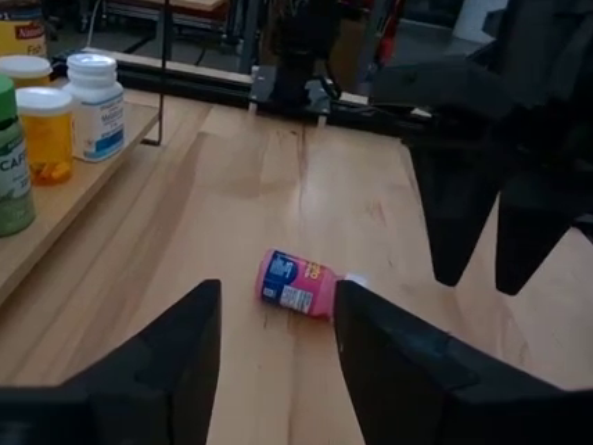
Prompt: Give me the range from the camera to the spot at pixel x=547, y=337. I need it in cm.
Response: Estimated at 38.3 cm.

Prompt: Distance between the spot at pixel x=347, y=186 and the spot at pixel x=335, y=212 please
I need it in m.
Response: That's roughly 0.067 m.

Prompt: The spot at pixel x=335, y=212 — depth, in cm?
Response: Roughly 47.9 cm.

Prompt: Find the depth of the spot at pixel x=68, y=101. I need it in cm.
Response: That's 31.8 cm.

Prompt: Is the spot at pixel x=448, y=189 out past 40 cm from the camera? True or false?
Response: false

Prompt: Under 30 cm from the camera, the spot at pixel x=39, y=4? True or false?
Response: false

